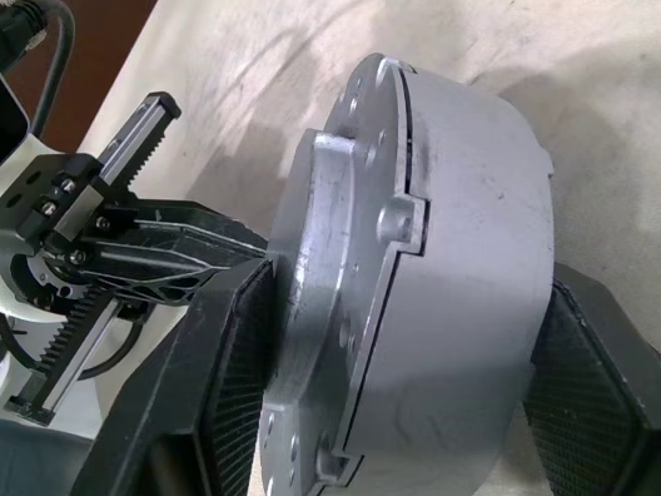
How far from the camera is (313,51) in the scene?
22.7 centimetres

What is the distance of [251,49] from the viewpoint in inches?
11.30

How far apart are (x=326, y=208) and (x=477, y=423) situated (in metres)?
0.044

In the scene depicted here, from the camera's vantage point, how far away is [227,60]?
0.314 metres

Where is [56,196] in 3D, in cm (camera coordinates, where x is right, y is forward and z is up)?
(-8.3, 15.0, 1.6)

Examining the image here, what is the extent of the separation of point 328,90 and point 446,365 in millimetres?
159

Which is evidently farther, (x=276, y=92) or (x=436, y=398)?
(x=276, y=92)

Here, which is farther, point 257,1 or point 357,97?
point 257,1

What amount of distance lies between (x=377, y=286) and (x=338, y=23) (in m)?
0.182

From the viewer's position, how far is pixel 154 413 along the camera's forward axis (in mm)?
63

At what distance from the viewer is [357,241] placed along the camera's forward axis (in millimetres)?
84

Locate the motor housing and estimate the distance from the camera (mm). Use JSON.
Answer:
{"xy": [482, 303], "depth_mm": 72}

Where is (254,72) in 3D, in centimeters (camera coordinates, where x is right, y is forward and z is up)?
(-4.2, 27.3, 9.8)

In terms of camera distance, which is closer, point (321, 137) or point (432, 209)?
point (432, 209)

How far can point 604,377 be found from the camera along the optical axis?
6.3 cm

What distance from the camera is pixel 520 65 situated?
5.06 inches

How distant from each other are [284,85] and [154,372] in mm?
195

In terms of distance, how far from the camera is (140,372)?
0.226 ft
